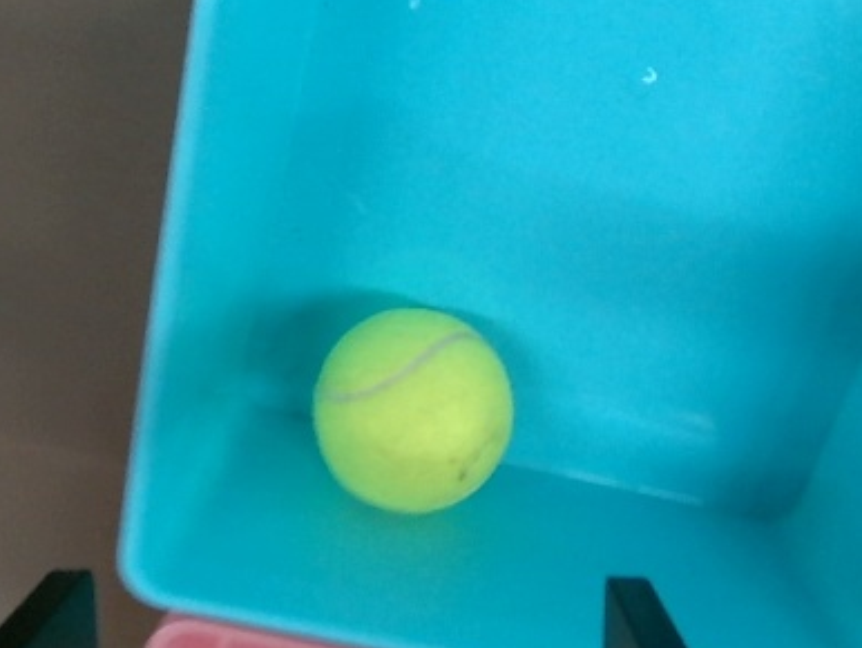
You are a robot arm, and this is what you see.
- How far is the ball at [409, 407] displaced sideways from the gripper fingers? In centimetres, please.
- 1.0 cm right
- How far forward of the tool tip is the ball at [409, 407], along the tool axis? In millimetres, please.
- approximately 107 mm
